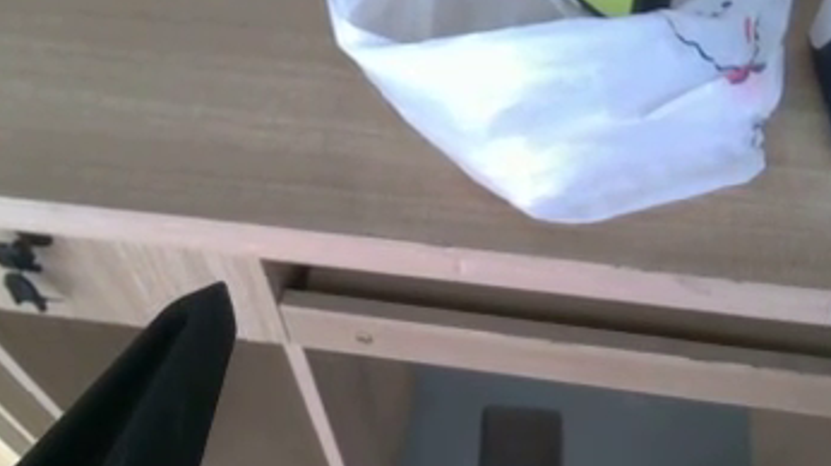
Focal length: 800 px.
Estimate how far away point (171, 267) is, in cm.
49.6
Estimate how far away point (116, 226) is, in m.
0.44
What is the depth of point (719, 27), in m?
0.40
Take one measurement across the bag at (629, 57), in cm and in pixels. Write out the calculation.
Real size ~ 23.0 cm
Endpoints: (351, 57), (781, 57)
Apparent size = 781 - 351 = 430 px
